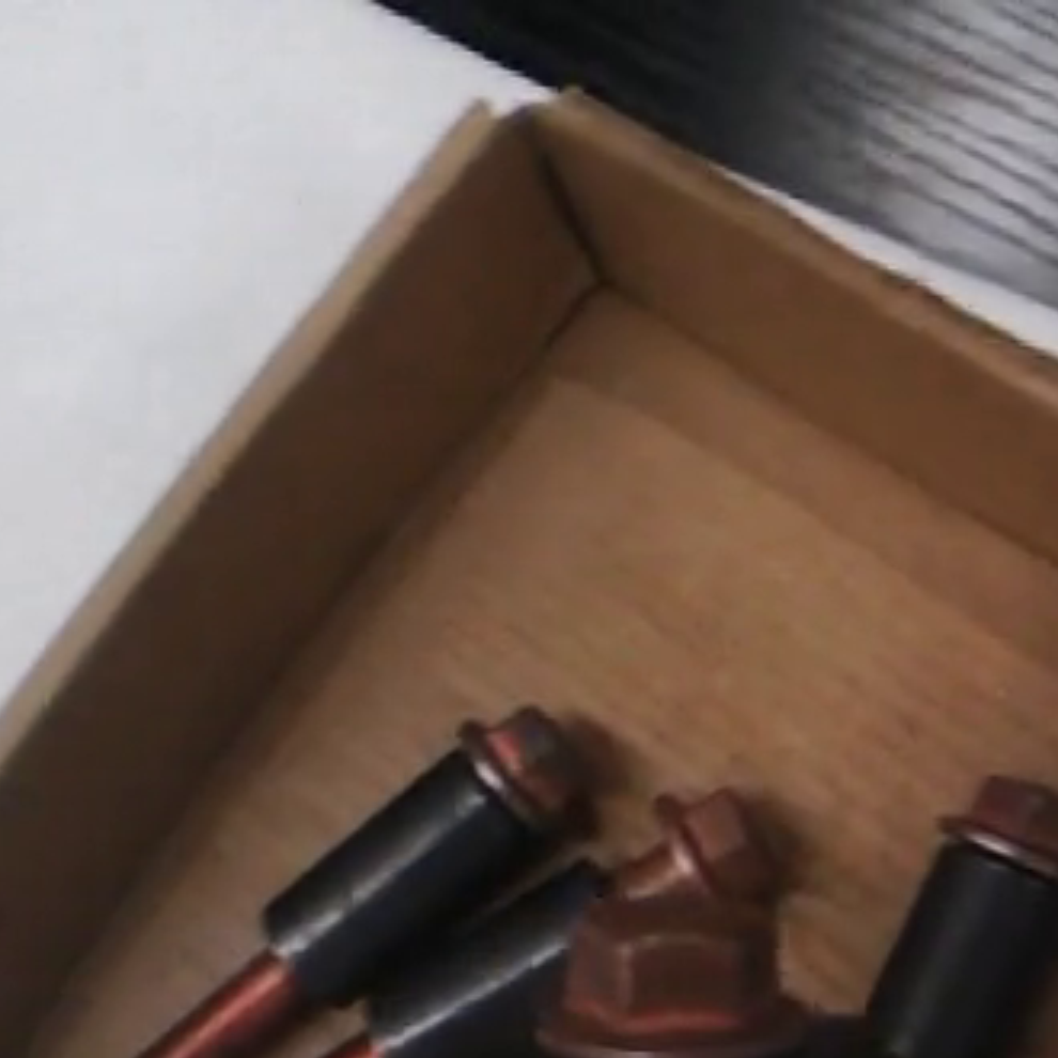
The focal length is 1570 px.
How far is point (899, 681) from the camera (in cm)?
22.4
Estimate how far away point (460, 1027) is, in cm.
20.8
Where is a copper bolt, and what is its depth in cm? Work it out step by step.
Position in the image: (671, 995)
Endpoints: (565, 987), (780, 987)
Apparent size = 780 - 565 = 215 px
Real size: about 1.5 cm
Distance = focal length * real size / apparent size = 1570 * 1.5 / 215 = 11.0 cm
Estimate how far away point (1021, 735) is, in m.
0.220
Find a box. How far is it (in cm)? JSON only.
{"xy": [613, 450], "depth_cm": 23.8}
